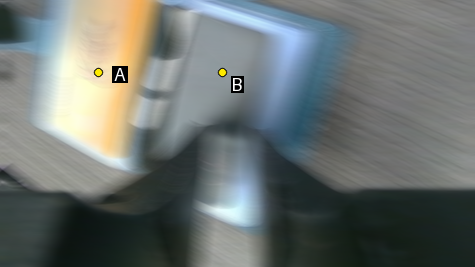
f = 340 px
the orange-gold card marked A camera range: 178 mm
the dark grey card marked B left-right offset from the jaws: left 2 mm
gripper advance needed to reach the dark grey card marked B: 22 mm
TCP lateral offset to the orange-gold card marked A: left 68 mm
